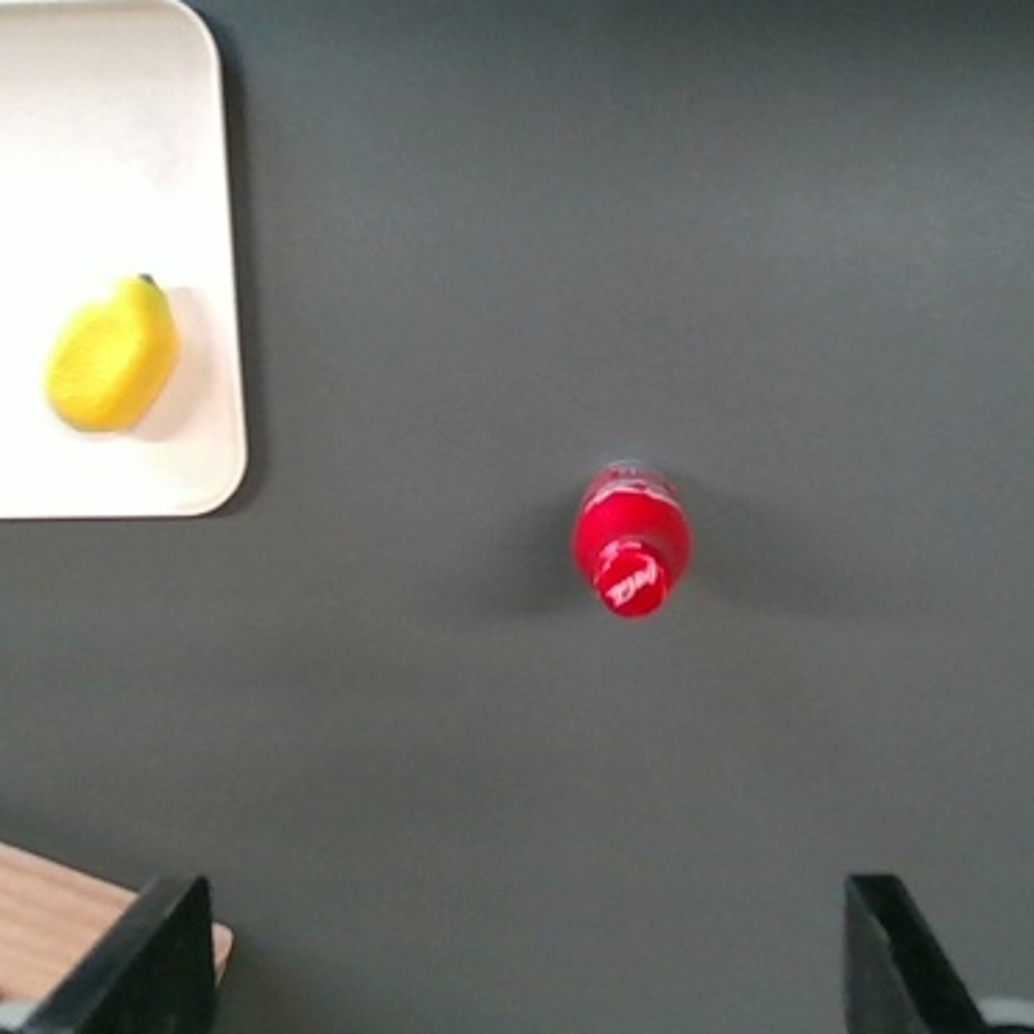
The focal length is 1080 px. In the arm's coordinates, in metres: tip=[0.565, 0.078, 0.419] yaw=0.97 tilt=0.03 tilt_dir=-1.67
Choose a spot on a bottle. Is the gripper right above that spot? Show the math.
Bottle: pixel (631, 536)
Spot straight below the gripper: (585, 554)
Gap right in the picture: about 0.019 m
Gap up in the picture: about 0.009 m
Picture right, in the arm's axes = (cos(yaw), sin(yaw)) = (cos(0.97), sin(0.97)) = (0.565, 0.825)
Picture up, in the arm's axes = (-sin(yaw), cos(yaw)) = (-0.825, 0.565)
Move = gap right * picture right + gap up * picture up = 0.019 * (0.565, 0.825) + 0.009 * (-0.825, 0.565) = (0.003, 0.021) m
New position = tip + move = (0.565, 0.078) + (0.003, 0.021) = (0.568, 0.099) m
Length of the move = sqrt(0.003^2 + 0.021^2) = 0.021 m
Lined up (within 0.02 m)? 0.021 >= 0.02, so no
